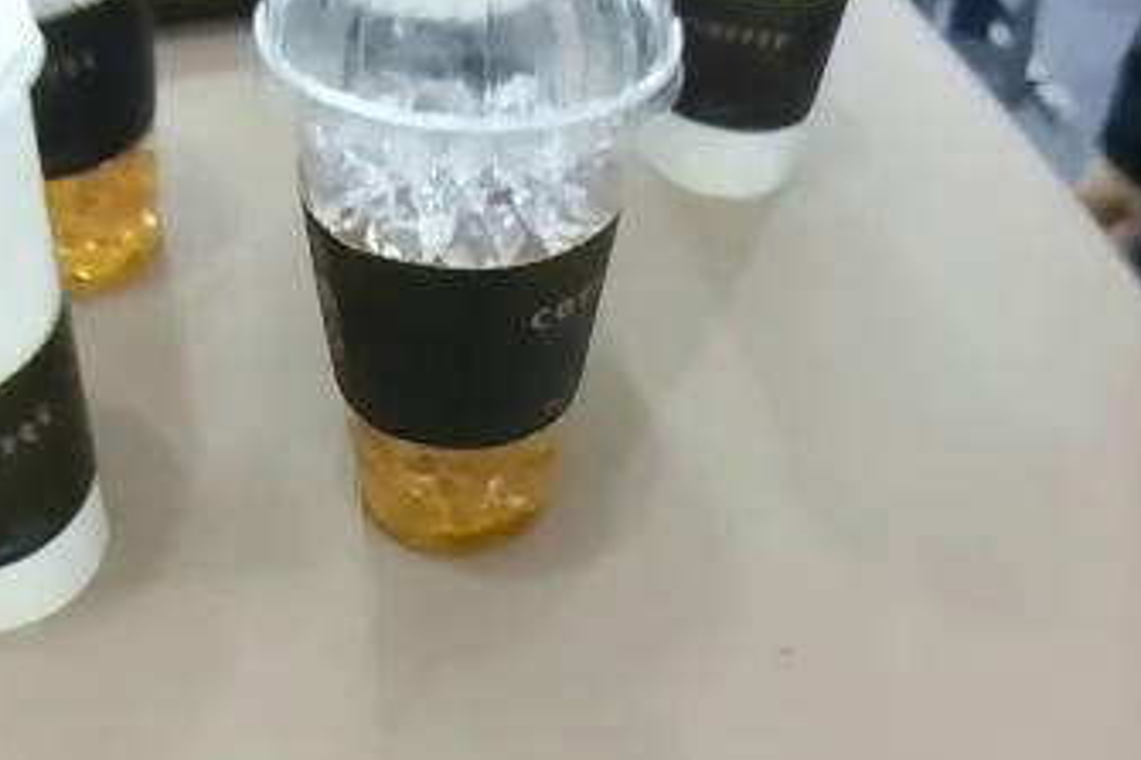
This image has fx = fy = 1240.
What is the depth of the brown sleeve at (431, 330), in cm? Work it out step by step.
True size ≈ 6.3 cm
Opposite edges: (326, 326), (592, 338)
Size in pixels = √((592 − 326)² + (338 − 326)²) = 266 px
Depth = focal length × true size / size in pixels = 1240 × 6.3 / 266 = 29.4 cm
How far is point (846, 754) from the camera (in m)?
0.30
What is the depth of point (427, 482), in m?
0.32
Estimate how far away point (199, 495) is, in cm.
35.8
